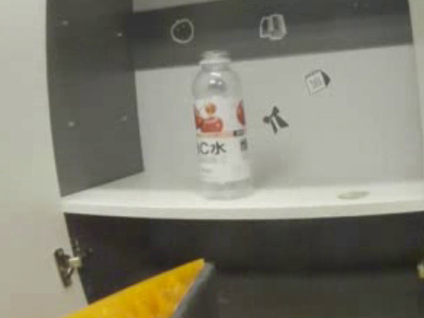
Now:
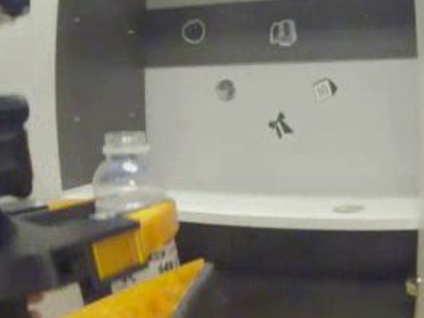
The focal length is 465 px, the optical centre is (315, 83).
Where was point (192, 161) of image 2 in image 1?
[188, 160]
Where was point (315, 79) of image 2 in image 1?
[308, 71]
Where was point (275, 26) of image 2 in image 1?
[263, 21]
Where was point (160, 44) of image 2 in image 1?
[149, 45]
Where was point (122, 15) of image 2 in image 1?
[110, 17]
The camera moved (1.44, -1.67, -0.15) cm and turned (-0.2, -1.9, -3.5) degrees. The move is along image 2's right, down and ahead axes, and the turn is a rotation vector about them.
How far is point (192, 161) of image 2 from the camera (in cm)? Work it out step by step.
Match in image 1: (188, 160)
Lens distortion: too large to triangulate
Depth ≈ 81.0 cm
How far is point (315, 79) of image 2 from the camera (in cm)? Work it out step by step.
Match in image 1: (308, 71)
Lens distortion: small
Without the rotation = (308, 71) rotated by (0.2, 1.9, 3.5) degrees = (324, 69)
Disparity in y = 69 - 79 = -10 px
Pixels from centre = 69 - 83 = -14 px
Depth = (focal length * move down - pixels from centre * move ahead) / disparity = (465 * (-1.67) - (-14) * (-0.15)) / (-10) = (-776.55 - 2.1) / (-10) = -778.65 / (-10) = 77.9 cm
